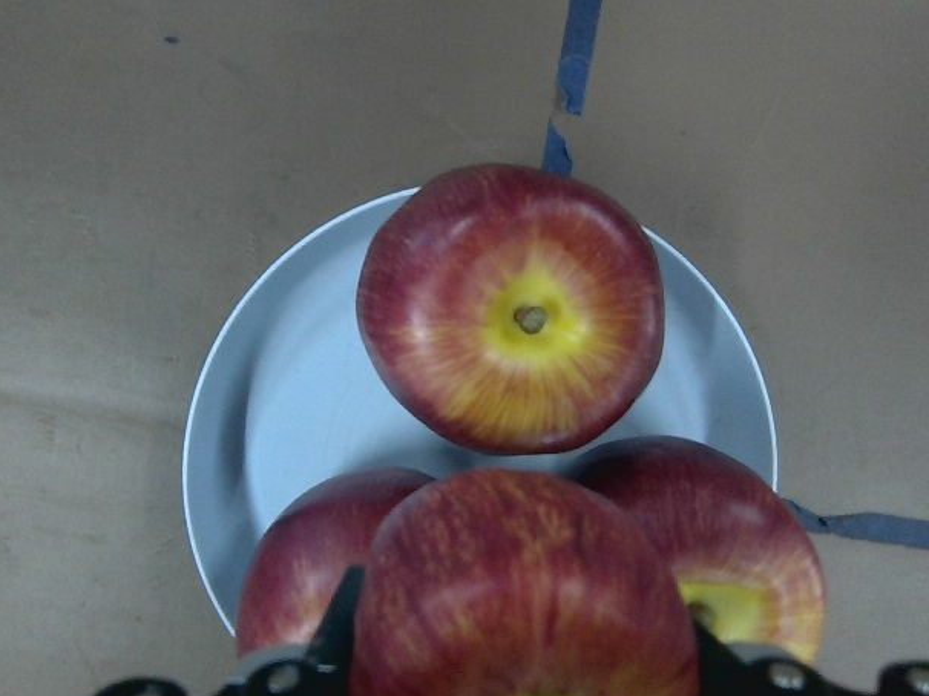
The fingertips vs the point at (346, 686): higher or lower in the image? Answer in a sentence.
The fingertips are higher in the image.
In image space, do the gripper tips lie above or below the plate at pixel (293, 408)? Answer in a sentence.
In the image, the gripper tips are below the plate at pixel (293, 408).
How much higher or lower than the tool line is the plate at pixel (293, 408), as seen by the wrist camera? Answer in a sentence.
The up/down move of the end effector in its own frame that lines it up with the plate is 31 mm up.
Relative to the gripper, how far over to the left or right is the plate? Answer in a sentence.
With respect to the gripper tips, the lateral displacement of the plate is 61 mm to the left.
